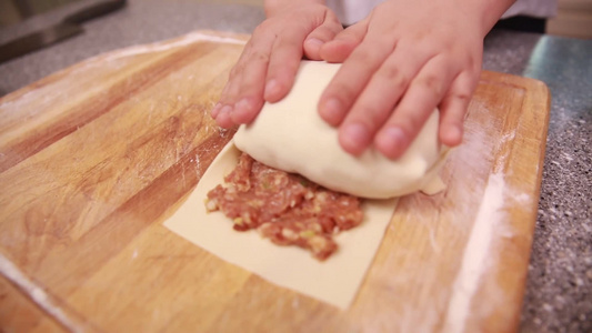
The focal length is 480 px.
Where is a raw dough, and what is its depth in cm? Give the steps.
Position in the image: (282, 258)
Endpoints: (176, 213), (367, 266)
Apparent size = sqrt((367 - 176)**2 + (266 - 213)**2) = 198 px
True size ~ 13.9 cm
Depth = focal length * true size / apparent size = 480 * 13.9 / 198 = 33.7 cm
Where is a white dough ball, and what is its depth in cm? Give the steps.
Position in the image: (321, 148)
Endpoints: (241, 125), (432, 177)
Apparent size = sqrt((432 - 241)**2 + (177 - 125)**2) = 198 px
True size ~ 14.1 cm
Depth = focal length * true size / apparent size = 480 * 14.1 / 198 = 34.2 cm
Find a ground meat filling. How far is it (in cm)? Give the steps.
Position in the image: (284, 207)
Endpoints: (216, 187), (355, 225)
Apparent size = sqrt((355 - 216)**2 + (225 - 187)**2) = 144 px
True size ~ 10.8 cm
Depth = focal length * true size / apparent size = 480 * 10.8 / 144 = 36.0 cm
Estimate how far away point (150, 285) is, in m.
0.33
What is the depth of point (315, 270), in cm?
32.4
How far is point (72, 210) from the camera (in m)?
0.39
